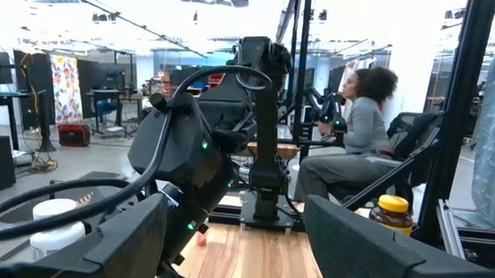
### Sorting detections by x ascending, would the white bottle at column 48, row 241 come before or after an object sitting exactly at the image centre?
before

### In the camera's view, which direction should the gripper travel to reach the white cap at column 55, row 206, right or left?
left

